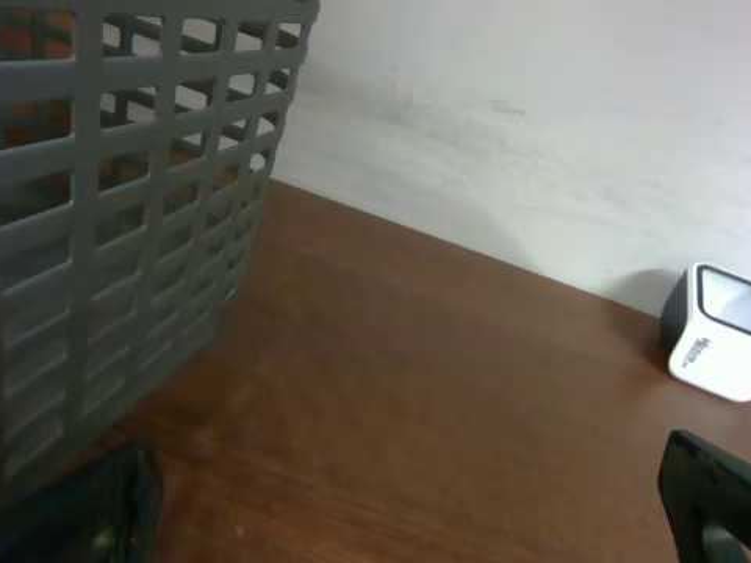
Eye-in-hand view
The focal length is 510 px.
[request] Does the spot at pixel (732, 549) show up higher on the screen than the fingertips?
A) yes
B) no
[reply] B
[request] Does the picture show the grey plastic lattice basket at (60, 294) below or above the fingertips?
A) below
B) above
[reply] B
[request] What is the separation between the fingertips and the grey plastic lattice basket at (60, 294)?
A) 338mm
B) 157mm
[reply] B
